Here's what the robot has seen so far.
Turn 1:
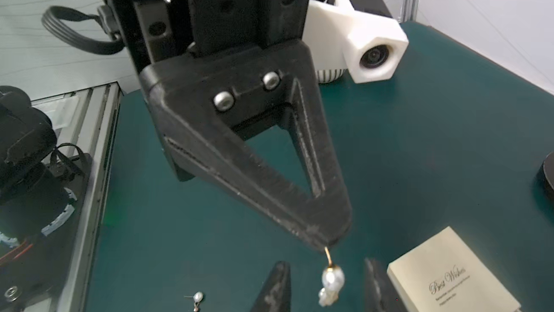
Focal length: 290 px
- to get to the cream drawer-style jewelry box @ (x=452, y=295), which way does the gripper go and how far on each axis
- The displacement from the fingertips to the cream drawer-style jewelry box @ (x=452, y=295) in the end-effector frame is 0.12 m to the right, 0.16 m down and 0.10 m forward.
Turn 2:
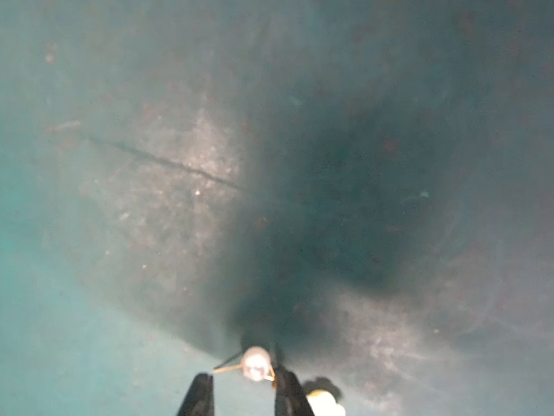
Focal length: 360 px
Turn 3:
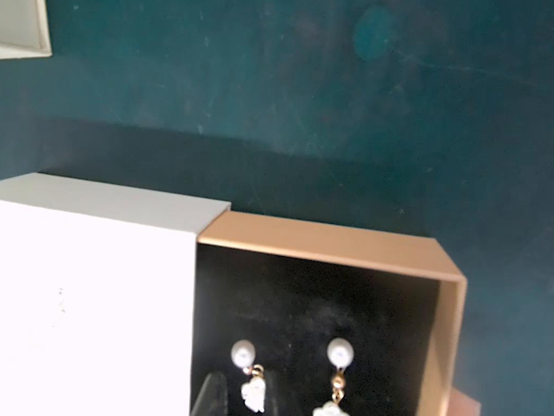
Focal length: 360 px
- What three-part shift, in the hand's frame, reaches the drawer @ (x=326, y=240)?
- Relative to the jaws and in their own frame, the drawer @ (x=326, y=240) is 0.03 m to the right, 0.02 m up and 0.04 m forward.
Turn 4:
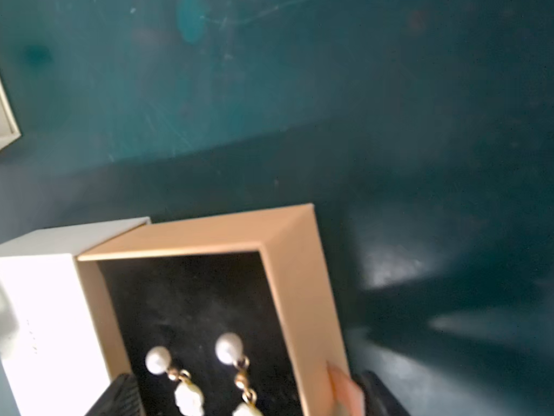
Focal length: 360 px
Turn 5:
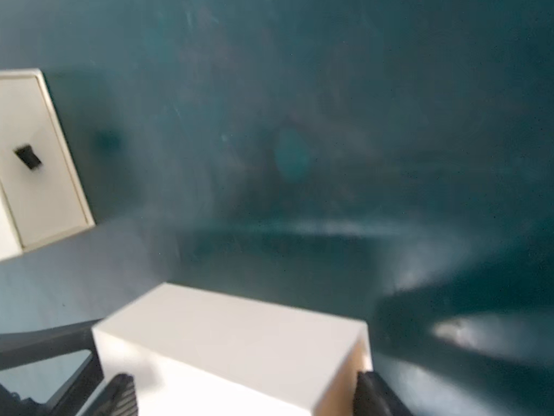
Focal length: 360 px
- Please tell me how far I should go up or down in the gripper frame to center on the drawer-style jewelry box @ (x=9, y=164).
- The gripper's vertical error to the drawer-style jewelry box @ (x=9, y=164), expressed in its own frame, is 0.02 m up.
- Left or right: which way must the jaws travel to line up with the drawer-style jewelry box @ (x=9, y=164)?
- In the photo, the drawer-style jewelry box @ (x=9, y=164) is found to the left of the gripper.
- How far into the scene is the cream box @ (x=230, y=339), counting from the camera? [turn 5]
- Along the camera's viewing axis, the cream box @ (x=230, y=339) is 0.11 m out.
